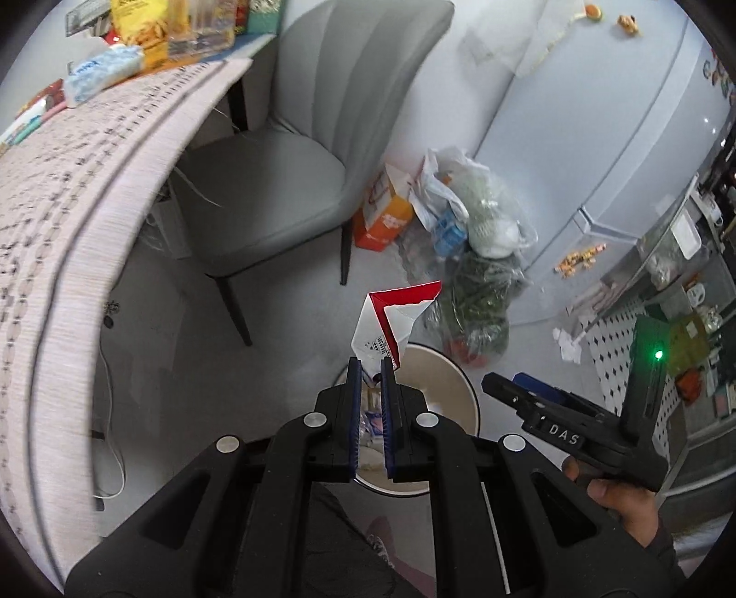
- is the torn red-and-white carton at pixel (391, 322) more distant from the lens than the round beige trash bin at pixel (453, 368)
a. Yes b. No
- b
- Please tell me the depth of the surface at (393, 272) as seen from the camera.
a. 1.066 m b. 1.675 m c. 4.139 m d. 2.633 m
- a
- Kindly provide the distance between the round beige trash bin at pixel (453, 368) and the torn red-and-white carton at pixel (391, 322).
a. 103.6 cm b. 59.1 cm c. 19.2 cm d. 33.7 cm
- d
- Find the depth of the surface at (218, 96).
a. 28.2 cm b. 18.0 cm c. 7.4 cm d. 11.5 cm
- b
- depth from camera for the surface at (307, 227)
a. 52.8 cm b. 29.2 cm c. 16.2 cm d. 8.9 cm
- a
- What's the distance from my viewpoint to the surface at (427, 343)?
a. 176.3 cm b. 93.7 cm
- b
